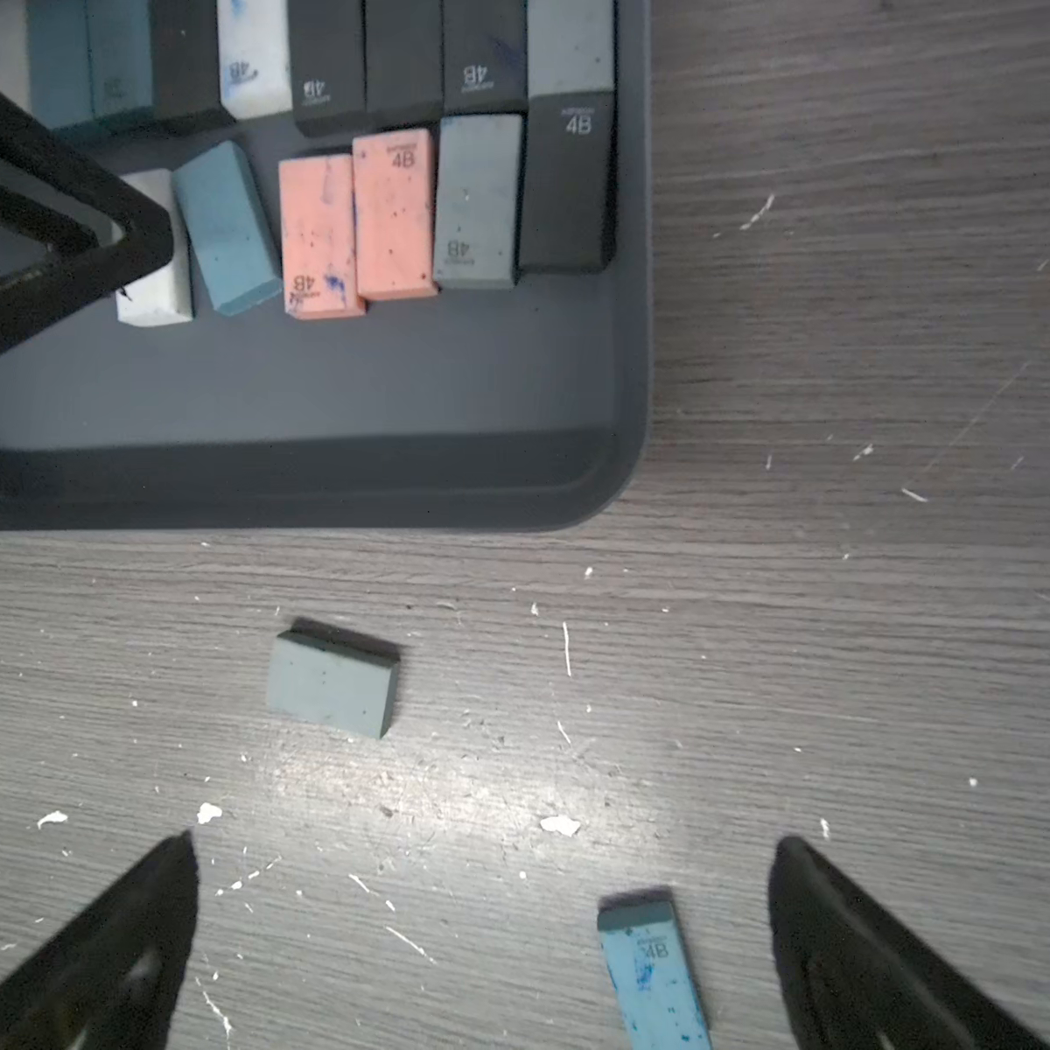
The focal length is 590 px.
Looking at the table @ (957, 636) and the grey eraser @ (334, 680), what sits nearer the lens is the table.
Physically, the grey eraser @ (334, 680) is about 1.8 inches in length.
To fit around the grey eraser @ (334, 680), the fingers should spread 1.1 inches.
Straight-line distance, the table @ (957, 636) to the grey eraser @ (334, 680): 7.6 inches.
